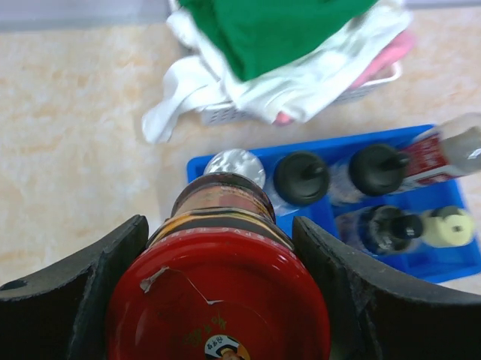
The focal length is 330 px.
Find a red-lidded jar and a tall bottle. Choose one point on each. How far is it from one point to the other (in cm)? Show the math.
Red-lidded jar: pixel (217, 299), depth ~ 8.4 cm
Tall bottle: pixel (463, 148), depth ~ 32.5 cm
Gap across the image ~ 25.5 cm
Depth gap = 32.5 - 8.4 = 24.1 cm
Total distance = sqrt(gap across the image**2 + depth gap**2) = sqrt(25.5**2 + 24.1**2) = 35.1 cm
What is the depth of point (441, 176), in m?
0.364
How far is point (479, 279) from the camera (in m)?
0.487
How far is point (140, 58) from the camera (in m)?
0.494
